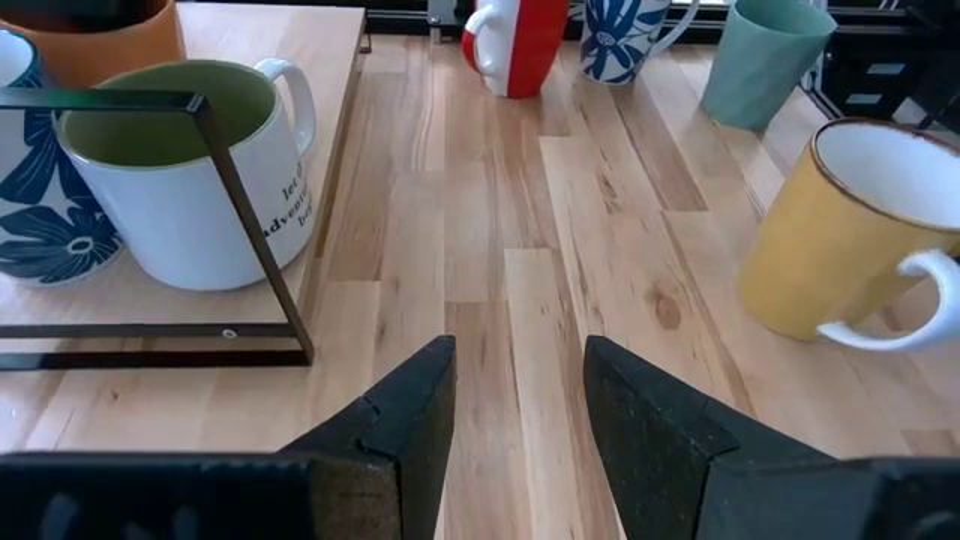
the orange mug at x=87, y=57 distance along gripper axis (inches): 7
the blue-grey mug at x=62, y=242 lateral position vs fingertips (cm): left 22
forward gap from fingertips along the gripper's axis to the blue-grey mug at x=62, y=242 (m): 0.13
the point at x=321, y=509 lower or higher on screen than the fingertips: lower
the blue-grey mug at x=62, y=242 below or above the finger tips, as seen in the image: above
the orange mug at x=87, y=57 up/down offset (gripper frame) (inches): up 3
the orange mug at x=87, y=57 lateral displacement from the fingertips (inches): left 9
